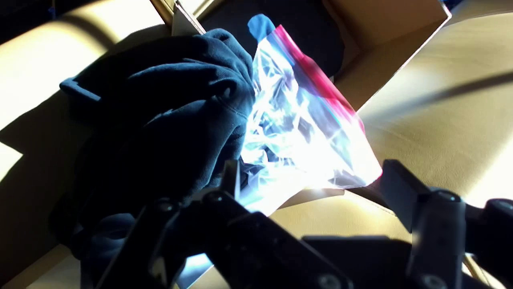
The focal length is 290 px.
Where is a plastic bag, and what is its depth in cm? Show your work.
Location: (307, 145)
Edges: (259, 43), (319, 185)
Apparent size = √((319 − 259)² + (185 − 43)²) = 154 px
Real size ≈ 23.0 cm
Depth = focal length × real size ÷ apparent size = 290 × 23.0 ÷ 154 = 43.3 cm
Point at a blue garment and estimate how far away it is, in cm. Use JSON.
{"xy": [162, 95], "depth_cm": 40.0}
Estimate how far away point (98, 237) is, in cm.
37.7
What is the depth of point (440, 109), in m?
0.48
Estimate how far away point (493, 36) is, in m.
0.58
